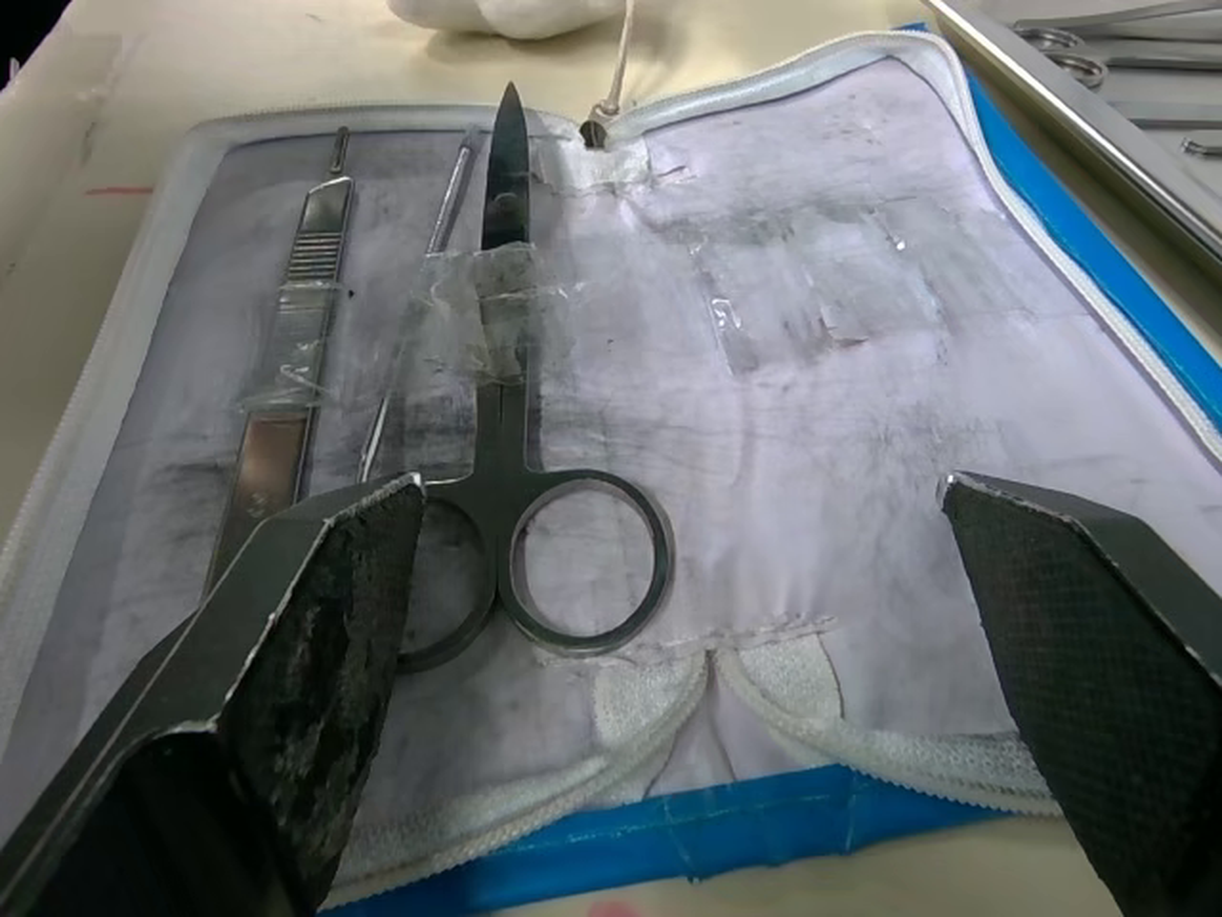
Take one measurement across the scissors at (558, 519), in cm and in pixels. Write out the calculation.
Actual size ≈ 3.3 cm
Edges: (427, 499), (671, 537)
Size in the image = √((671 − 427)² + (537 − 499)²) = 247 px
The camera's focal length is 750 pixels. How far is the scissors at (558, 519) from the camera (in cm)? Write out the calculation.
Depth = focal length × actual size / size in the image = 750 × 3.3 / 247 = 10.0 cm
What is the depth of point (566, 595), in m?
0.091
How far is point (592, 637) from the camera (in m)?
0.087
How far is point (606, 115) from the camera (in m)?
0.164
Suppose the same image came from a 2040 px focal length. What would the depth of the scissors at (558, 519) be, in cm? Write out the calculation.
Depth = focal length × actual size / size in the image = 2040 × 3.3 / 247 = 27.3 cm
